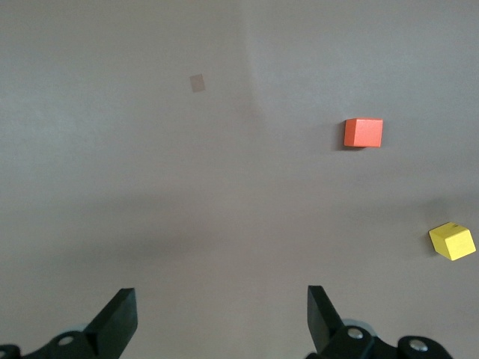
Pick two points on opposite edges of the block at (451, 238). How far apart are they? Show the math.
Actual span ~ 6.6 cm
Opposite edges: (445, 224), (459, 257)
Apparent span = sqrt((459 - 445)**2 + (257 - 224)**2) = 36 px
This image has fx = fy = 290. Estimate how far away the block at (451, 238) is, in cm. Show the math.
Distance from the camera = focal length * actual span / apparent span = 290 * 6.6 / 36 = 53.2 cm
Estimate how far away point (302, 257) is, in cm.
59.0
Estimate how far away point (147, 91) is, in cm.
52.7
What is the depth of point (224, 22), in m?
0.511
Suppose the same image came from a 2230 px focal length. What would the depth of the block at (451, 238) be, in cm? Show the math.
Distance from the camera = focal length * actual span / apparent span = 2230 * 6.6 / 36 = 408.8 cm
